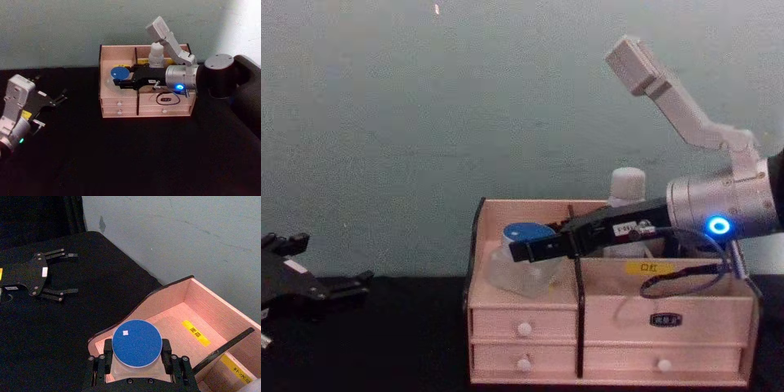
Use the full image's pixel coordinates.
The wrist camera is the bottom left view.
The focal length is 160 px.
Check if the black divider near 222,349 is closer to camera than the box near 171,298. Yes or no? Yes.
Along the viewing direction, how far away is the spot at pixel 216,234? Around 27.9 centimetres.
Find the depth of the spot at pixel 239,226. Around 24.3 centimetres.
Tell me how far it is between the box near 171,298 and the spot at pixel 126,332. Around 13.6 centimetres.
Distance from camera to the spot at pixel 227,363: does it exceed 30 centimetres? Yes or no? No.
